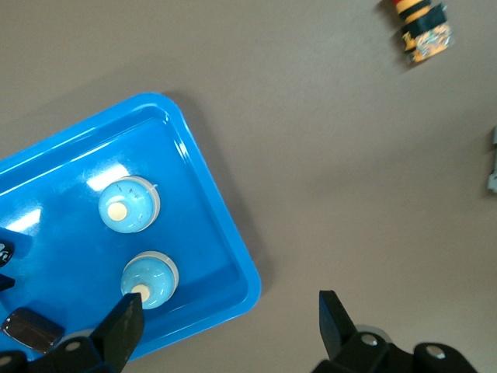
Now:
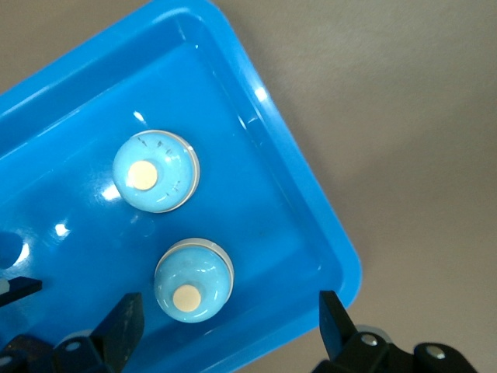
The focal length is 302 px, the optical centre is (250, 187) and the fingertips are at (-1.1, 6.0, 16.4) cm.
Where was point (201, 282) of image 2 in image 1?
[152, 283]
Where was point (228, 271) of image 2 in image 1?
[173, 276]
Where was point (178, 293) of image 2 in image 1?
[135, 289]
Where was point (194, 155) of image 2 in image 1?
[155, 193]
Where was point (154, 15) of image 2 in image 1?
[133, 107]
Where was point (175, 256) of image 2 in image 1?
[138, 263]
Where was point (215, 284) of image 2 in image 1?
[162, 285]
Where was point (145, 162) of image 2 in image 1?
[119, 203]
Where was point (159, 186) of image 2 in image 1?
[128, 219]
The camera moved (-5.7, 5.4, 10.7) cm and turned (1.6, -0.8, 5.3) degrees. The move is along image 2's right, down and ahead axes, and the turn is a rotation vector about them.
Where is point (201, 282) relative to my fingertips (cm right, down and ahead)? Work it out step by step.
In image 1: (152, 283)
Lens distortion: small
Corrected for the turn = (152, 283) rotated by (-1.6, 0.8, -5.3) degrees = (165, 300)
Shift in x = 165 - 201 = -36 px
Pixels from centre = 165 - 250 = -85 px
Depth = (focal length * move right - pixels from centre * move ahead) / shift = (302 * (-5.7) - (-85) * 10.7) / (-36) = (-1721.4 - (-909.5)) / (-36) = -811.9 / (-36) = 22.6 cm
Right of the camera = (x - centre x) * depth / focal length = (201 - 250) * 22.6 / 302 = -3.7 cm
Down from the camera = (y - centre y) * depth / focal length = (282 - 187) * 22.6 / 302 = 7.1 cm
From the fingertips = (right, down, depth) - fingertips = (-3.7, 7.1, 22.6) - (-1.1, 6.0, 16.4) = (-2.6, 1.1, 6.2) cm
If I closed now, would that point be between the fingertips? no
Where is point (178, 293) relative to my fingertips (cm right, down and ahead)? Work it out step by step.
In image 1: (135, 289)
Lens distortion: small, but there's too little parallax to triangulate reliably
Depth by eye: about 21.4 cm
Right of the camera = (x - centre x) * depth / focal length = (178 - 250) * 21.4 / 302 = -5.1 cm
Down from the camera = (y - centre y) * depth / focal length = (293 - 187) * 21.4 / 302 = 7.5 cm
From the fingertips = (right, down, depth) - fingertips = (-5.1, 7.5, 21.4) - (-1.1, 6.0, 16.4) = (-4.0, 1.5, 5.0) cm
If I closed now, would that point be between the fingertips? no
